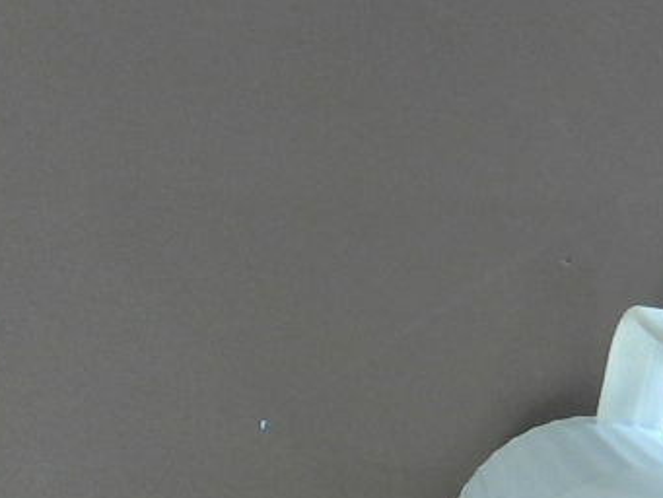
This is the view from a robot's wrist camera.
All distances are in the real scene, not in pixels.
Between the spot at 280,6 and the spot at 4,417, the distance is 13.1 cm.
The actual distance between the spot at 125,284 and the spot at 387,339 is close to 7.1 cm.
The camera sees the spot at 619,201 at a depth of 23.4 cm.
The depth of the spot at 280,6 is 24.2 cm.
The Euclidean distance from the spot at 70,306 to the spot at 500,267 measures 11.5 cm.
